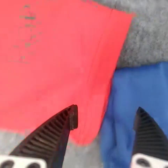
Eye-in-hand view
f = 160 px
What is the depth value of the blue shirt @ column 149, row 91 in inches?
Roughly 5.8 inches from the viewpoint.
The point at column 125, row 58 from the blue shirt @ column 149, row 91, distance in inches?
1.6 inches
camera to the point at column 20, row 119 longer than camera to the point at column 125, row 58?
Yes.
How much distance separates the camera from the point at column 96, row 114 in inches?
I'd say 6.8 inches.
